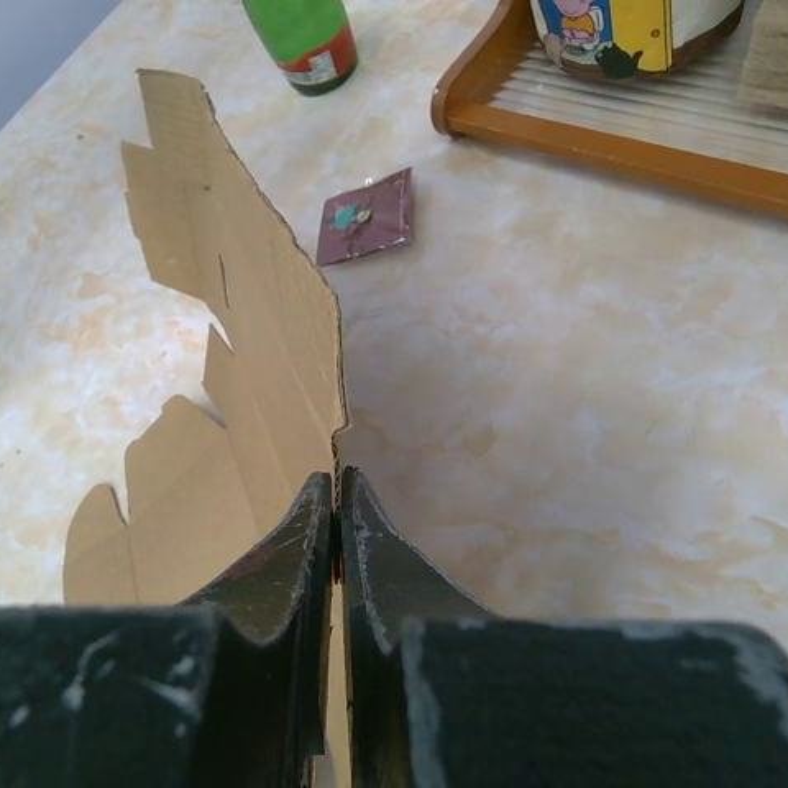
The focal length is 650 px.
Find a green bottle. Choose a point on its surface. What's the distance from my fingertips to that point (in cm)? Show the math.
Where the fingertips would meet: pixel (340, 486), depth ≈ 14.9 cm
Green bottle: pixel (307, 33), depth ≈ 47.0 cm
Forward = object depth - fingertip depth = 47.0 - 14.9 = 32.1 cm
Right of the fingertips ≈ -3.2 cm
Down from the fingertips ≈ -28.9 cm
Total distance = √(forward² + right² + down²) = √(32.1² + (-3.2)² + (-28.9)²) = 43.3 cm
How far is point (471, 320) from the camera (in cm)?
36.7
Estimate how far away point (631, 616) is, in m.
0.27
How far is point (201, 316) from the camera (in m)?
0.45
